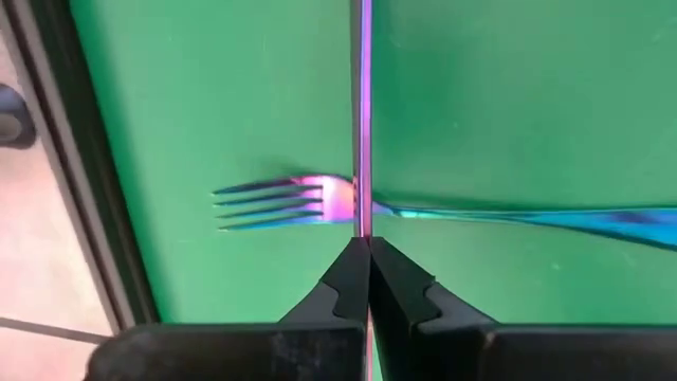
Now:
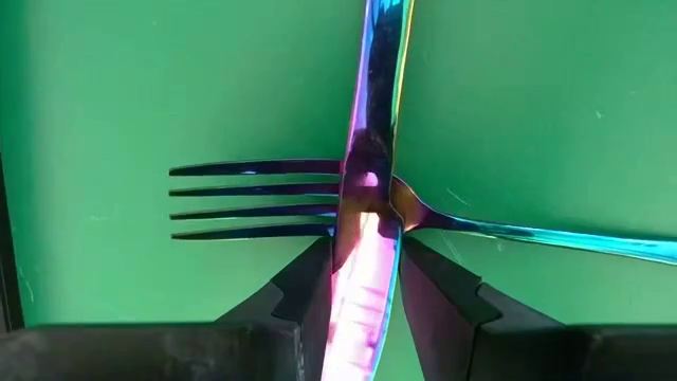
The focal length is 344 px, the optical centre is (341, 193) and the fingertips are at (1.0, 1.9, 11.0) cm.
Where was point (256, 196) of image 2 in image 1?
[268, 201]
